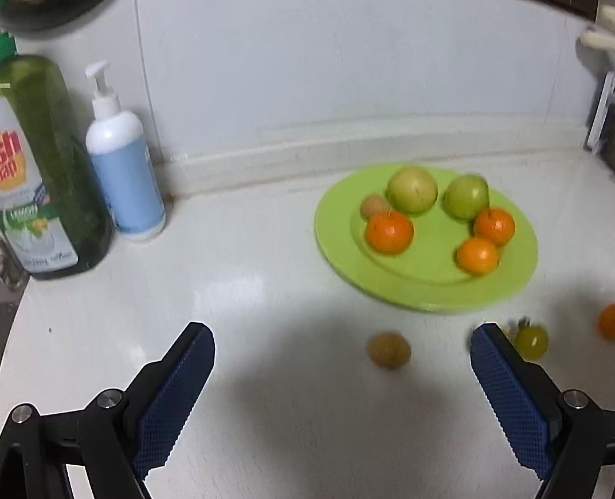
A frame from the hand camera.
[request] What's the range from the camera to the surface at (161, 456)?
[reply] 2.8 inches
[request] Which one is closer up, the surface at (242, 313) or the surface at (286, 420)?
[reply] the surface at (286, 420)
[request] Which sits further from the lens, the surface at (553, 249) or the surface at (381, 474)?
[reply] the surface at (553, 249)
[request] depth from camera for the surface at (610, 337)
[reply] 8.5 inches
[request] Camera distance of the surface at (195, 125)?
[reply] 14.7 inches
